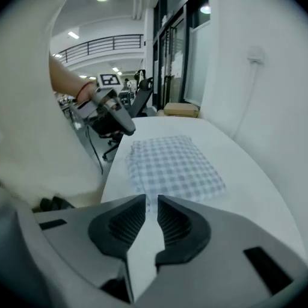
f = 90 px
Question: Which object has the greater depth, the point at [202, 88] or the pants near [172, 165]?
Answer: I think the point at [202, 88].

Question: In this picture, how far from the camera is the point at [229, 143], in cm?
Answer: Around 38.1 cm.

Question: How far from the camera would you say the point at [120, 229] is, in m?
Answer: Approximately 0.067 m.

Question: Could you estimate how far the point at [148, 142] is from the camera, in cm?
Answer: The point at [148, 142] sits about 36.3 cm away.

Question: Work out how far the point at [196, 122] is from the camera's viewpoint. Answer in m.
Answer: Somewhere near 0.568 m.

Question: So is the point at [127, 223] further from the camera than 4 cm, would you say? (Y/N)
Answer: Y.

